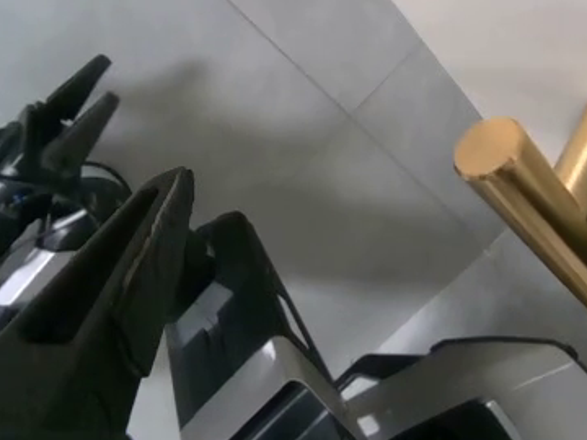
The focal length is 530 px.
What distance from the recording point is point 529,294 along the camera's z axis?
80.3 cm

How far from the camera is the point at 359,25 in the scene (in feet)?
1.984

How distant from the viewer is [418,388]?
2.004 feet

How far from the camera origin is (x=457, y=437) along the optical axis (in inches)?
21.88

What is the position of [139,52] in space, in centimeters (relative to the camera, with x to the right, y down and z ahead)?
(-16.5, -18.2, 59.3)

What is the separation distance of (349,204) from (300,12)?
0.915 feet

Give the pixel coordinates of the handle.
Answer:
(555,201)

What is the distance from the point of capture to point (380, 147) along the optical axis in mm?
707

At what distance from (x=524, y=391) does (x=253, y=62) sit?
0.456 metres

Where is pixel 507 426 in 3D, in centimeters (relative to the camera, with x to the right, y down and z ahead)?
(21.5, 20.7, 51.8)

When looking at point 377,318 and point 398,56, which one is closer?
point 398,56

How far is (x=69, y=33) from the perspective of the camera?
1.893ft

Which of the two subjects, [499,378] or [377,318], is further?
[377,318]

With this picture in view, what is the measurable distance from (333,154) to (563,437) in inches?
16.33

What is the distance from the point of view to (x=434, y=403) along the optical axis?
0.584 metres

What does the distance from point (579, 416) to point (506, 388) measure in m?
0.076

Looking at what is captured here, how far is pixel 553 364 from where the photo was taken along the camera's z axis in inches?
19.81
